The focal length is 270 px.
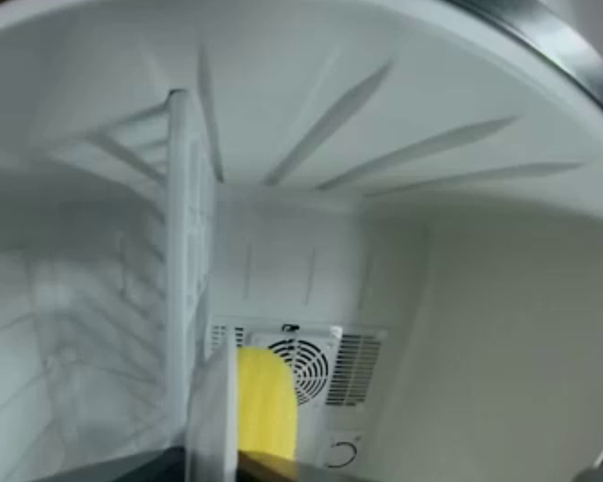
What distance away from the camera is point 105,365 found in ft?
0.702

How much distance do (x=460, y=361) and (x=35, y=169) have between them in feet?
1.132

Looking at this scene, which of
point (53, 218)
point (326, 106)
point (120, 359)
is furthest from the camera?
point (120, 359)

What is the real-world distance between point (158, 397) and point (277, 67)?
11.95 inches

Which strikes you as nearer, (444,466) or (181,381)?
(181,381)

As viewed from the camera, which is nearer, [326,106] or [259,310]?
[326,106]

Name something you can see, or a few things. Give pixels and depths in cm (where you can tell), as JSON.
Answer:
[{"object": "corn cob", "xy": [267, 406]}, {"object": "fan grille", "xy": [319, 365], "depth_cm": 27.0}]

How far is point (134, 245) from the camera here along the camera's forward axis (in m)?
0.220

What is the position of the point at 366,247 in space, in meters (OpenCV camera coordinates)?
(0.063, 0.005, 0.277)

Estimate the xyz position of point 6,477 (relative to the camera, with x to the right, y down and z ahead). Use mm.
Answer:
(-224, 178, 75)

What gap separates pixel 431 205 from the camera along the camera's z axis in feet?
0.737

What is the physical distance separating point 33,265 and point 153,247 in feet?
0.371

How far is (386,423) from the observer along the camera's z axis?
0.289m

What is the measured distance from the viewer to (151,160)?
13.1cm

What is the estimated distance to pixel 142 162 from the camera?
0.132 metres

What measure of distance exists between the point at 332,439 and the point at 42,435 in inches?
13.15

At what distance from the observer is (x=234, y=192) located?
0.237m

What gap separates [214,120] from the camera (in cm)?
9.2
